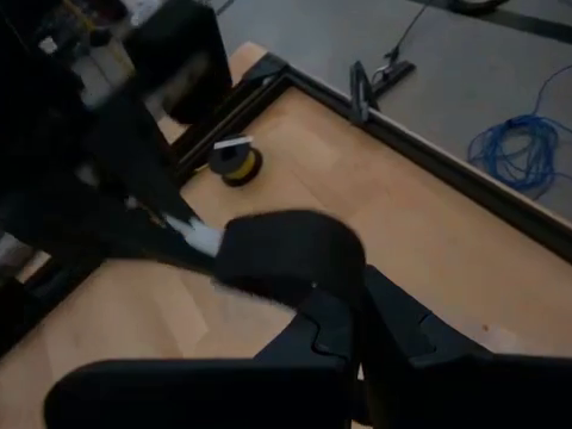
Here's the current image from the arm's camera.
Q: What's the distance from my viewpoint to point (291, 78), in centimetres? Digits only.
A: 59.0
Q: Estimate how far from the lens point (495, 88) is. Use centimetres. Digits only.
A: 128.7
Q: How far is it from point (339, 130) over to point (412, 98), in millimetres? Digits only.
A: 1061
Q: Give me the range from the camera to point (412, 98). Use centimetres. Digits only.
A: 143.5
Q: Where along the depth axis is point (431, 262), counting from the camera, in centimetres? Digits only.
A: 37.2
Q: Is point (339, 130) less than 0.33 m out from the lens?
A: No.
